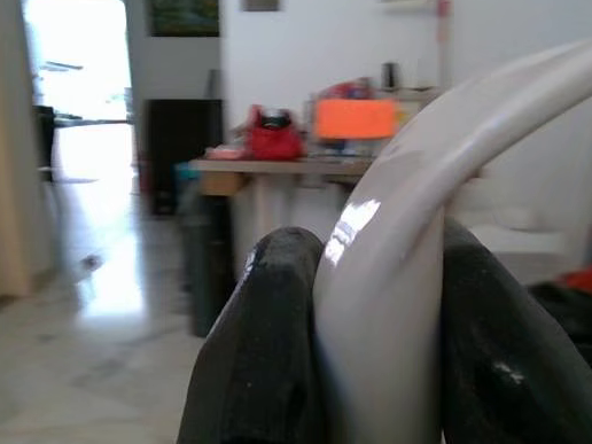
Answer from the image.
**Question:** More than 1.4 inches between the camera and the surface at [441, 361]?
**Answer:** yes

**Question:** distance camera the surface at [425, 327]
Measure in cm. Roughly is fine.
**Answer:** 6 centimeters

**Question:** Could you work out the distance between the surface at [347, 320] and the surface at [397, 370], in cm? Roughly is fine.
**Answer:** 1 centimeter

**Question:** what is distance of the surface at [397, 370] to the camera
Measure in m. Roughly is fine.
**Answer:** 0.06 meters

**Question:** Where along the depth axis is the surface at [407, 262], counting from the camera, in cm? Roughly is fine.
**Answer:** 6 centimeters

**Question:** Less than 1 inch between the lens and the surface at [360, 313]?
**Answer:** no

